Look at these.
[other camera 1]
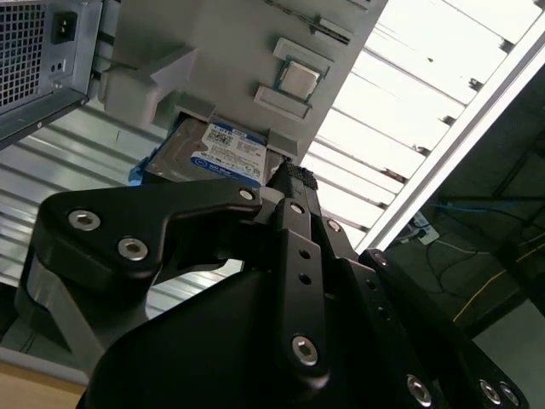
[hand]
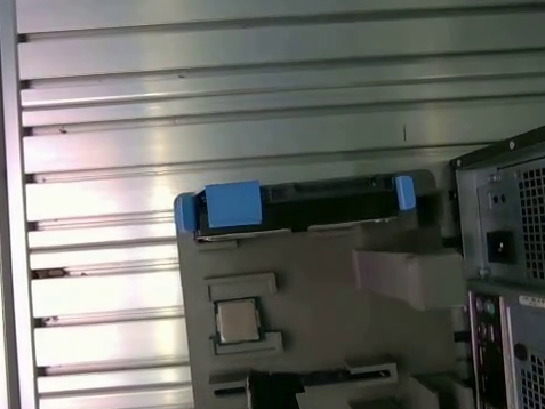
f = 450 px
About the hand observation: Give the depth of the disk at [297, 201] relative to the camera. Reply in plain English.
Its depth is about 8.9 inches.
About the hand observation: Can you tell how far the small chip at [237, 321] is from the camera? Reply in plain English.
It's roughly 13.9 inches from the lens.
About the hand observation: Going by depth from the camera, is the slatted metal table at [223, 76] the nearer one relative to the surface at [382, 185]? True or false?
false
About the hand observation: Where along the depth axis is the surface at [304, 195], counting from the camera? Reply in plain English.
8.9 inches or so.
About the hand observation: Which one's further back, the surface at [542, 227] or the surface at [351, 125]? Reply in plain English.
That's the surface at [351, 125].
